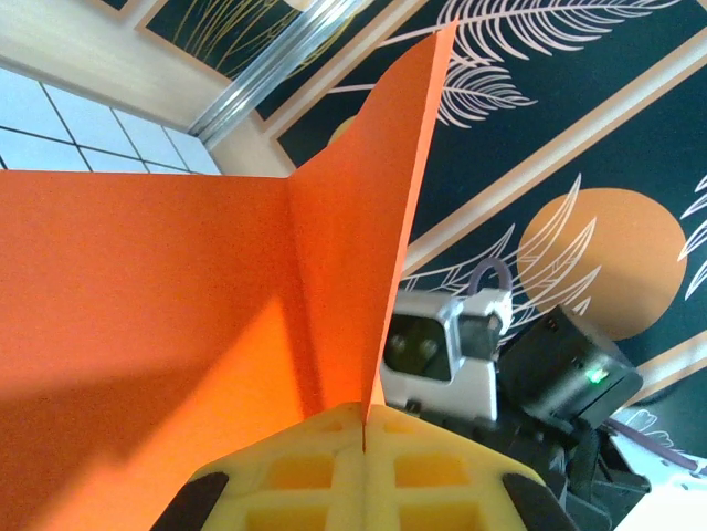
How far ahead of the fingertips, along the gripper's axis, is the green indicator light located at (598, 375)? 12.7 cm.
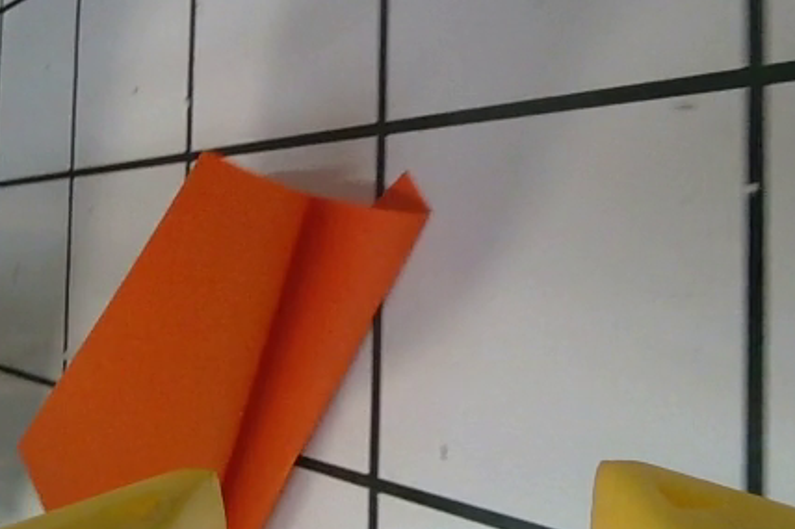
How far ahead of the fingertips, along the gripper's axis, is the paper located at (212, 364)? 9.3 cm.
